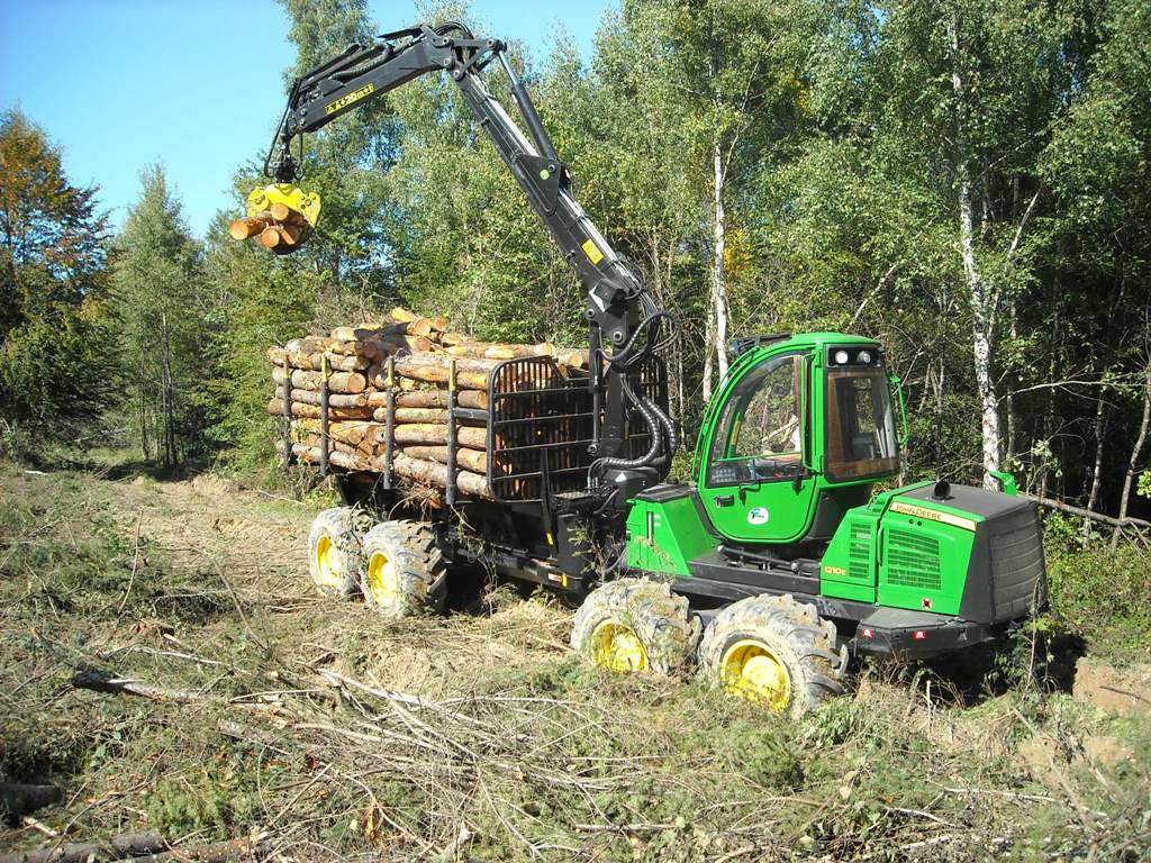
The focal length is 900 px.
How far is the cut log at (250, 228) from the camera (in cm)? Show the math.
Endpoints: (229, 227), (266, 227)
Actual size ≈ 35.7 cm
Apparent size = 266 - 229 = 37 px
Depth = focal length * actual size / apparent size = 900 * 35.7 / 37 = 868.4 cm
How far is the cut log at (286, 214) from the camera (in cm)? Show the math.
Endpoints: (270, 214), (303, 215)
Actual size ≈ 31.9 cm
Apparent size = sqrt((303 - 270)^2 + (215 - 214)^2) = 33 px
Depth = focal length * actual size / apparent size = 900 * 31.9 / 33 = 870.0 cm
